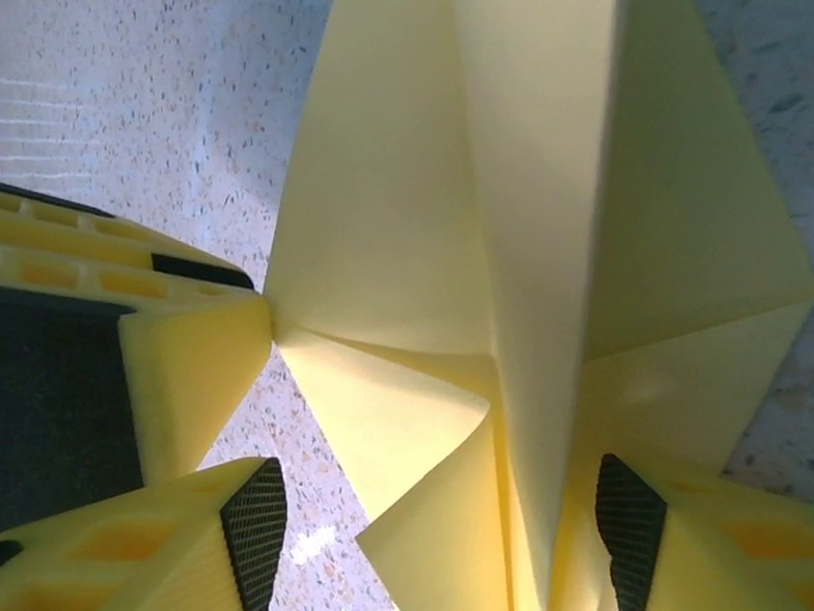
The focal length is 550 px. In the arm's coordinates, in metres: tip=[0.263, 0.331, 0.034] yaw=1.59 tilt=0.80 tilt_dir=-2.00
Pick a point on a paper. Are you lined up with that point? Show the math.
Paper: pixel (457, 261)
Spot straight below the gripper: (523, 439)
Error right in the picture ≈ -0.016 m
Error up in the picture ≈ 0.034 m
Picture right, in the arm's axes = (cos(yaw), sin(yaw)) = (cos(1.59), sin(1.59)) = (-0.019, 1.000)
Picture up, in the arm's axes = (-sin(yaw), cos(yaw)) = (-1.000, -0.019)
Move = error right * picture right + error up * picture up = -0.016 * (-0.019, 1.000) + 0.034 * (-1.000, -0.019) = (-0.034, -0.017) m
Target = tip + move = (0.263, 0.331) + (-0.034, -0.017) = (0.229, 0.314) m
Length of the move = sqrt((-0.034)^2 + (-0.017)^2) = 0.038 m
Lined up (within 0.02 m)? 0.038 >= 0.02, so no
